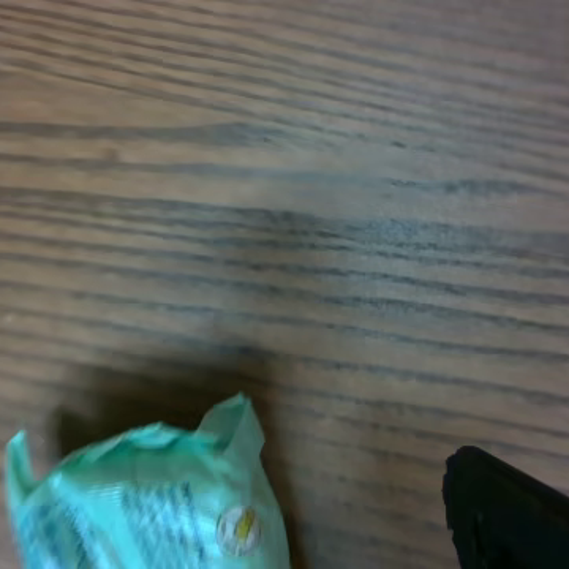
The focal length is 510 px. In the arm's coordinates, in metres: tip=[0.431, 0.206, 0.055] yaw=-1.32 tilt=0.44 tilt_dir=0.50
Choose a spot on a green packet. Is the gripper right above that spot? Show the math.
Green packet: at (155, 500)
Going straight down, the gripper lands at: (226, 415)
Offset right in the picture ~ -0.015 m
Offset up in the picture ~ -0.017 m
Picture right, in the arm's axes = (cos(yaw), sin(yaw)) = (cos(-1.32), sin(-1.32)) = (0.248, -0.969)
Picture up, in the arm's axes = (-sin(yaw), cos(yaw)) = (0.969, 0.248)
Move = offset right * picture right + offset up * picture up = -0.015 * (0.248, -0.969) + (-0.017) * (0.969, 0.248) = (-0.020, 0.010) m
New position = tip + move = (0.431, 0.206) + (-0.020, 0.010) = (0.411, 0.216) m
Distance to move = sqrt((-0.020)**2 + 0.010**2) = 0.022 m
Lined up (within 0.02 m)? 0.022 >= 0.02, so no
